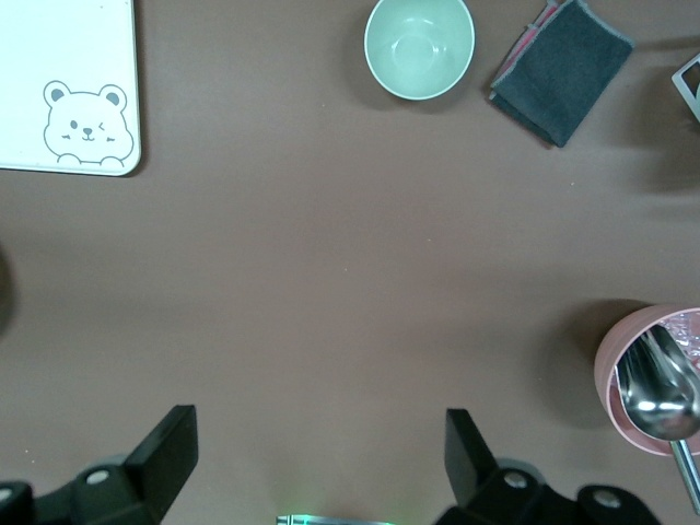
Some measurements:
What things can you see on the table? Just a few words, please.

White bear board, green bowl, dark cloth, pink cup, metal spoon

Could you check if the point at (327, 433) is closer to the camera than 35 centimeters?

No.

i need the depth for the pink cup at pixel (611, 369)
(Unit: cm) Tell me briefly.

The pink cup at pixel (611, 369) lies at roughly 50 centimeters from the camera.

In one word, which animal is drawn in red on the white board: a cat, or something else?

Bear

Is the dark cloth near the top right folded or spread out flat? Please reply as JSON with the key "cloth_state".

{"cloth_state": "folded"}

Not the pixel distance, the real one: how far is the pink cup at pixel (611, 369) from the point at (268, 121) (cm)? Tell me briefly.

The distance from the pink cup at pixel (611, 369) to the point at (268, 121) is 51 centimeters.

